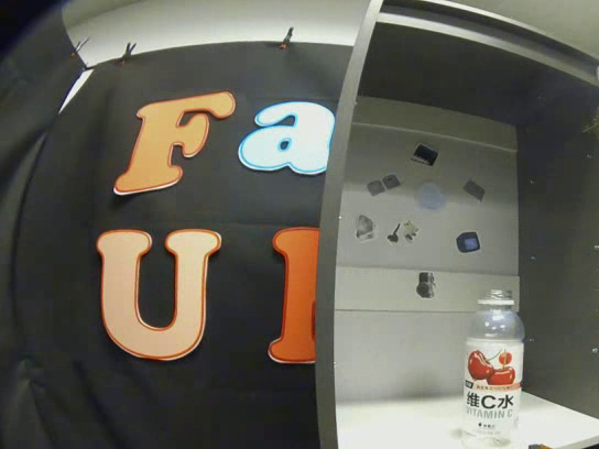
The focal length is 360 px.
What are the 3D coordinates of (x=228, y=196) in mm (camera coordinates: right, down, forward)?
(-155, -71, 751)

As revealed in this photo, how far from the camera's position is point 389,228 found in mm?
585

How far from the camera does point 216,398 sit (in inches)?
25.20

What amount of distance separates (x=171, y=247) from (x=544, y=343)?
2.438 feet

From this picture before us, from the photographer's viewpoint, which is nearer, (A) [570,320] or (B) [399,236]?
(A) [570,320]

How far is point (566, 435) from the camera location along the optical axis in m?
0.244

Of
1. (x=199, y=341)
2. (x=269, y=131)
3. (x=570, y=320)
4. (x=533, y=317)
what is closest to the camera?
(x=570, y=320)

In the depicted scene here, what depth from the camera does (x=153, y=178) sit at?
0.775 meters

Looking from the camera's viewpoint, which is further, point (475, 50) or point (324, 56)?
point (324, 56)

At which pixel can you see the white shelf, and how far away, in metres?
[407, 445], 0.297 metres

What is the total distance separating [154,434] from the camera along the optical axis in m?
0.639

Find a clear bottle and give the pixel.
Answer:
(493, 368)

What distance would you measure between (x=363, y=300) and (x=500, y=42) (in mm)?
500

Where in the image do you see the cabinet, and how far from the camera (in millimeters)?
[352,225], 589 millimeters

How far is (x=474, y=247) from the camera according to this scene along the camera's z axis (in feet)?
1.856

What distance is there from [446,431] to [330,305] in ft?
0.859

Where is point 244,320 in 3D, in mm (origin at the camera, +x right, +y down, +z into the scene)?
(-115, 204, 671)

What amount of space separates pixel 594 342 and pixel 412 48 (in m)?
0.545

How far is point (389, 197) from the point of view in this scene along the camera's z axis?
59.9cm

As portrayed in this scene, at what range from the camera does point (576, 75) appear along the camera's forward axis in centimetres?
37.3
